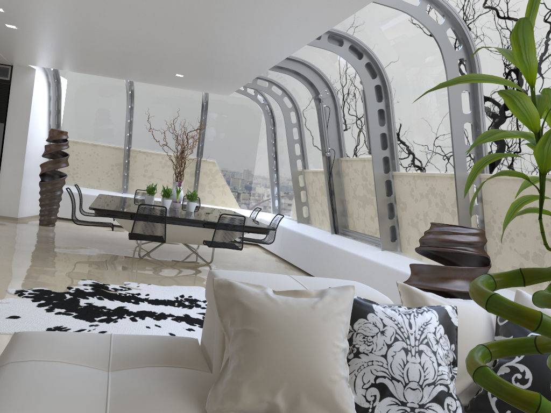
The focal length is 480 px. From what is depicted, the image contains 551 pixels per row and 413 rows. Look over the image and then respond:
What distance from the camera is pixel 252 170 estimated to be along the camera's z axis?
10660 millimetres

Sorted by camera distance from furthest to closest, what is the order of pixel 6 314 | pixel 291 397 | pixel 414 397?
pixel 6 314 → pixel 414 397 → pixel 291 397

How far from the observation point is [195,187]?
1047cm

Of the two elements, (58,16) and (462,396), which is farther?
(58,16)

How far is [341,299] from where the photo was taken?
1.96 m

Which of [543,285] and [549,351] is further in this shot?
[543,285]

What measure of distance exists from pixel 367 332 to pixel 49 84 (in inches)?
381

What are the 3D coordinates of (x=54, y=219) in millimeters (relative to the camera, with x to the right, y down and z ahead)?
(-4163, 248, 8994)

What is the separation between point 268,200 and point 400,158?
17.3 ft

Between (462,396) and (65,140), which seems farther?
(65,140)

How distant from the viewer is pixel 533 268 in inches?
21.1

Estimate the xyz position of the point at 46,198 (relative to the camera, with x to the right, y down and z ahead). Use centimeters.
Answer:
(-424, -15, 882)

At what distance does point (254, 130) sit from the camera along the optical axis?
10369 mm

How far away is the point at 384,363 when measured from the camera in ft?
6.15

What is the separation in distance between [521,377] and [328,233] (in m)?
5.73

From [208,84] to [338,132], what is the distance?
2411 mm

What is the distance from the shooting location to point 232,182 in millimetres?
10732

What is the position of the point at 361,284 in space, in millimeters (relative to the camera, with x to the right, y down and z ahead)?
(494, 448, 2731)

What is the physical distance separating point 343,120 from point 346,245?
1.93 m

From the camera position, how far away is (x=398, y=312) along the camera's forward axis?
2036mm

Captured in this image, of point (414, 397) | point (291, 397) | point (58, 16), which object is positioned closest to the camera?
point (291, 397)

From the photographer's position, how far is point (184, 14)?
15.5 ft

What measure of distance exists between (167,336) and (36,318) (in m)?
1.96
